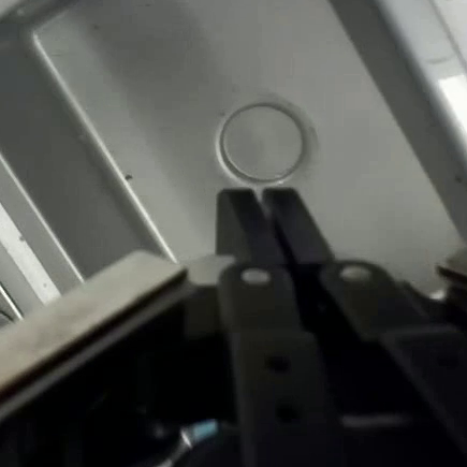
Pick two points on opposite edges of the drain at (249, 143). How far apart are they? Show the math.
Real size ~ 4.0 cm
Edges: (219, 143), (304, 143)
Apparent size = 304 - 219 = 85 px
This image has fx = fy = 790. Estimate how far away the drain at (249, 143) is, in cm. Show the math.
Distance = focal length * real size / apparent size = 790 * 4.0 / 85 = 37.2 cm
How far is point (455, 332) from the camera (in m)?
0.104
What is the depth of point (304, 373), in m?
0.095
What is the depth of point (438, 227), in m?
0.366
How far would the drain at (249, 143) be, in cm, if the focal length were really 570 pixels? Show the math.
Distance = focal length * real size / apparent size = 570 * 4.0 / 85 = 26.8 cm
